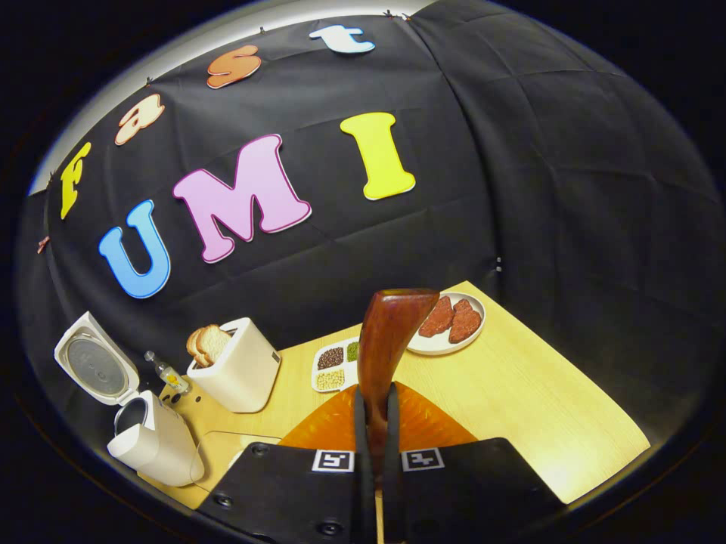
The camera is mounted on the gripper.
[request] How far are the small plate located at 449,325 and point 226,423 from each other? Roughly is fine. Say it as you would aloud.
[reply] five hundred seventy-three millimetres
[request] Give an estimate of the distance between point 453,431 and the sectioned dish located at 335,363. Roughly is fine. Say it as you would aloud.
[reply] four hundred forty-six millimetres
[request] What's the camera's distance to the sectioned dish located at 335,363? Roughly is fine. Say it as you would aloud.
[reply] four hundred eighty-seven millimetres
[request] Say the depth of the small plate located at 449,325. Roughly is fine. Say it as you would aloud.
[reply] four hundred sixty millimetres
[request] Seen from the camera, which is farther off, point 226,423 or point 453,431?
[reply] point 226,423
[request] i need the depth for point 222,217
Roughly is fine. Say it as you would aloud.
[reply] five hundred eighty-seven millimetres
